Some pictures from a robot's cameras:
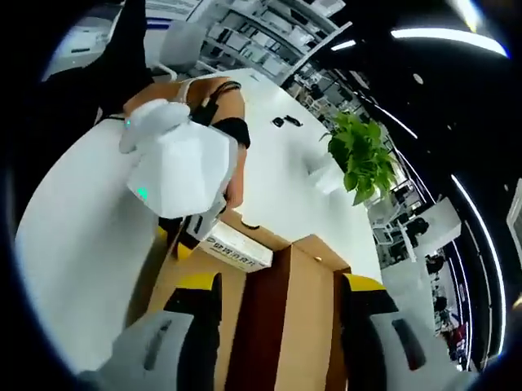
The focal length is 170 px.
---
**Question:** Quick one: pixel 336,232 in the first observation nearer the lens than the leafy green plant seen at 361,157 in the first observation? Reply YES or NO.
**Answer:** NO

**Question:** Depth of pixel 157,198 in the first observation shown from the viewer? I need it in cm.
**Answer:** 9.3

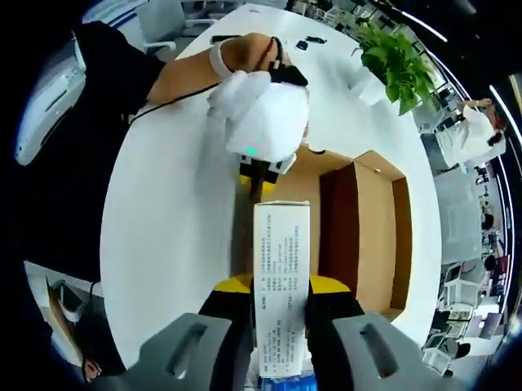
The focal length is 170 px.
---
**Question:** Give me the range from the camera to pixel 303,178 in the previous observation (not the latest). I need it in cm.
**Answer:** 61.3

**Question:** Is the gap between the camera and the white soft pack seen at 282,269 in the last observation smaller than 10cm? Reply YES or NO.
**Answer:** YES

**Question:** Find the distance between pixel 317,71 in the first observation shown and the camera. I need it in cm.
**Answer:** 384.6

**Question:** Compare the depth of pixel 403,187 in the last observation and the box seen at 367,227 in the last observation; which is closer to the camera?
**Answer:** box seen at 367,227 in the last observation

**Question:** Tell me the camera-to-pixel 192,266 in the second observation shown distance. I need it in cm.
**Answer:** 24.1

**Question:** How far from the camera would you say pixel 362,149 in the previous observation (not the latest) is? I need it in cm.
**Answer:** 49.4

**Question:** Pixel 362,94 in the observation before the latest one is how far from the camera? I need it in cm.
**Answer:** 395.6

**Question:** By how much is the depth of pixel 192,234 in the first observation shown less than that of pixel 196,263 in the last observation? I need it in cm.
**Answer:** 6.7

